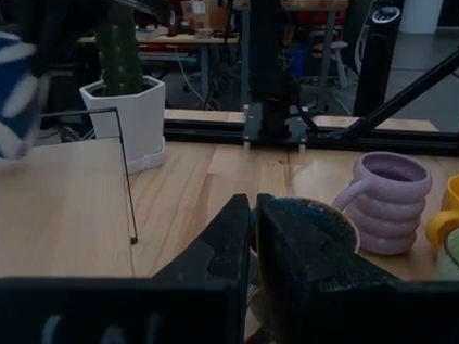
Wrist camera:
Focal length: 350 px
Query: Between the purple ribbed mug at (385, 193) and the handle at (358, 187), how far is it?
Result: Approximately 2.9cm.
